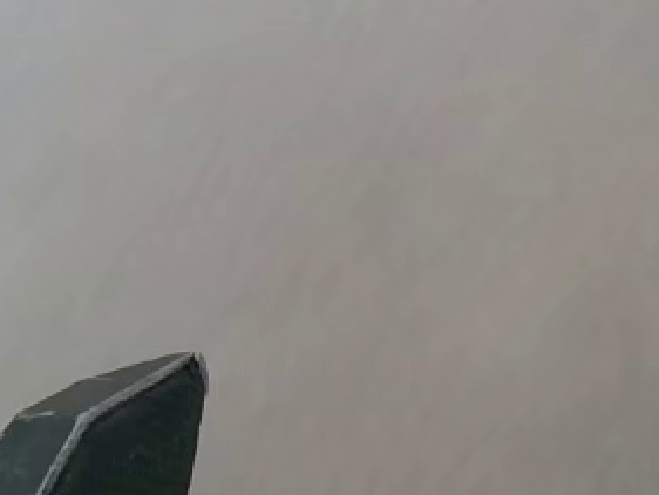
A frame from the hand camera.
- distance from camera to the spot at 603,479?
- From the lens, the spot at 603,479 is about 163 millimetres away.
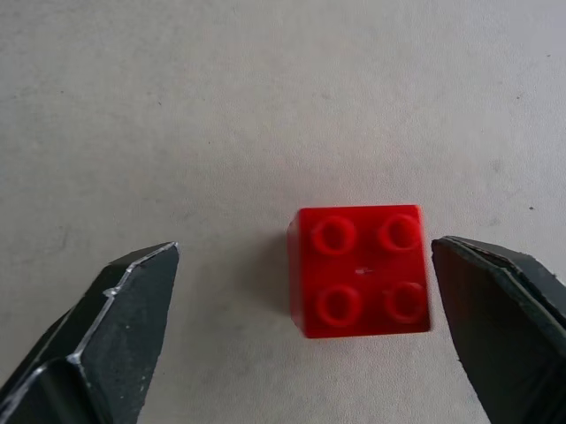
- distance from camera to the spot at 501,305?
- From the lens, the spot at 501,305 is about 67 millimetres away.
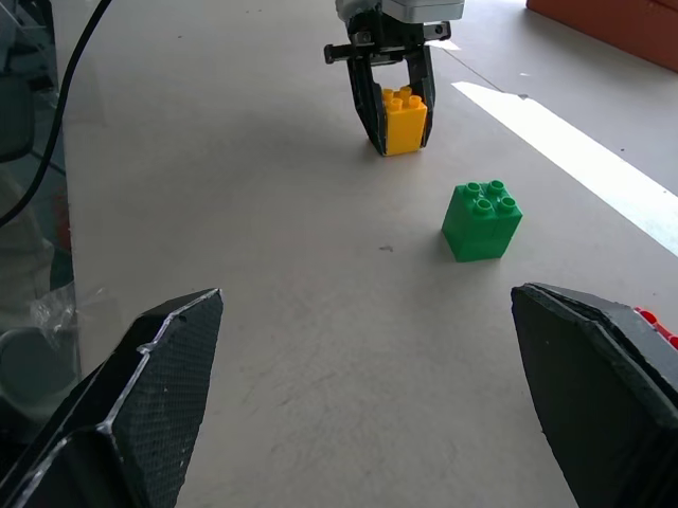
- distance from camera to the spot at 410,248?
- From the lens, the spot at 410,248 is about 260 millimetres away.
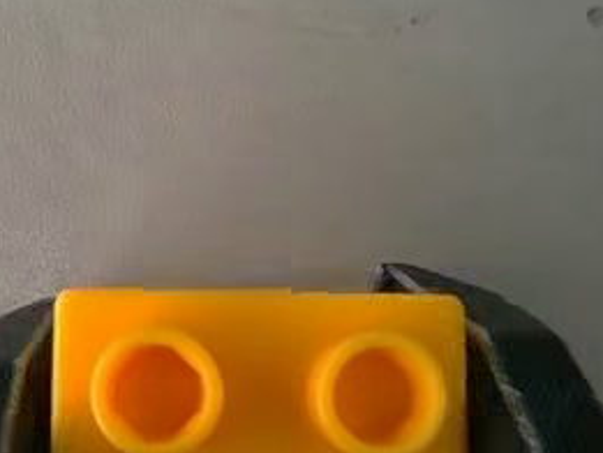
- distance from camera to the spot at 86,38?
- From the lens, the spot at 86,38 is about 106 millimetres away.
